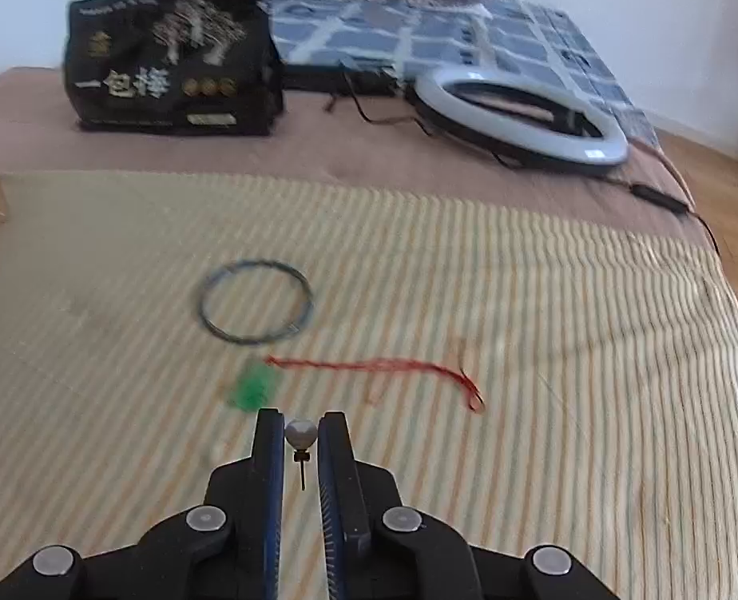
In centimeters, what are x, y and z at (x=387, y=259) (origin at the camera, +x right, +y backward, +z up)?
(1.3, -32.8, 2.7)

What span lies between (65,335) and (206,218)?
0.138 metres

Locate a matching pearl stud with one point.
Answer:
(299,433)

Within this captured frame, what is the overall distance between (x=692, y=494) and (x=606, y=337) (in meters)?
0.118

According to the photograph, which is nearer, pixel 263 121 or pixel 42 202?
pixel 42 202

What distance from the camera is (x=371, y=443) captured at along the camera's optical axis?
23.8 cm

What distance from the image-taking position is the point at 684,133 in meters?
1.464

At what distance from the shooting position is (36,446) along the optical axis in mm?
208

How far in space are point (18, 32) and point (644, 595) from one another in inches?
39.70

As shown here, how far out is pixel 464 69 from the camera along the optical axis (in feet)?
1.896

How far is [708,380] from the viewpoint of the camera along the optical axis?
280 millimetres

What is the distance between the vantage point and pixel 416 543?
0.068 meters

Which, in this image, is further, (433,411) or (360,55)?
(360,55)

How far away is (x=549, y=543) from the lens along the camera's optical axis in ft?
0.676

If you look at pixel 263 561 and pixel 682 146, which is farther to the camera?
pixel 682 146

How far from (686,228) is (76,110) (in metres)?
0.657

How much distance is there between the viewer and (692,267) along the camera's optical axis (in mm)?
366

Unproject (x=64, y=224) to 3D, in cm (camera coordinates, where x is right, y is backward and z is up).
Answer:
(-24.1, -33.5, 6.1)
